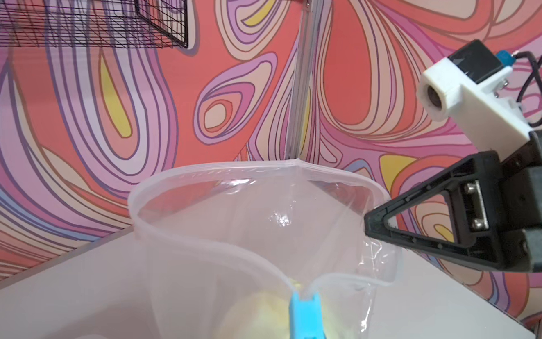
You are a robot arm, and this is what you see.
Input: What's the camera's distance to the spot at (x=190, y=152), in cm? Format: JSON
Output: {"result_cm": 68.6}
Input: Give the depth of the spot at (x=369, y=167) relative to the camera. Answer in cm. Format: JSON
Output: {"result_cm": 71.3}
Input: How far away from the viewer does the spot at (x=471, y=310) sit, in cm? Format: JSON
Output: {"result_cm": 48.8}
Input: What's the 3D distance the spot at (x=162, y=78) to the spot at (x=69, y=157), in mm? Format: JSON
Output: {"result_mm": 210}
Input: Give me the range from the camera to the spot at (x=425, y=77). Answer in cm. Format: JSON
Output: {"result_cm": 19.3}
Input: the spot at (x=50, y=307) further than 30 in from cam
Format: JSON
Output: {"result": false}
